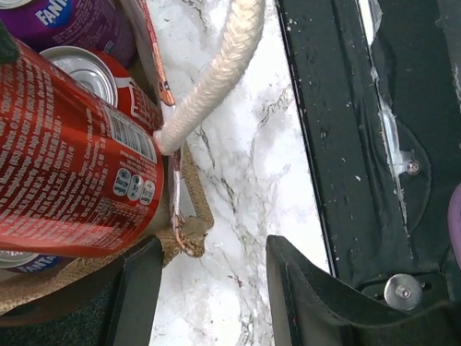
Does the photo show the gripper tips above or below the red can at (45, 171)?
below

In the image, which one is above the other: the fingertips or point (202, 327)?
the fingertips

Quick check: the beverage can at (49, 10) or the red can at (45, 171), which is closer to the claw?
red can

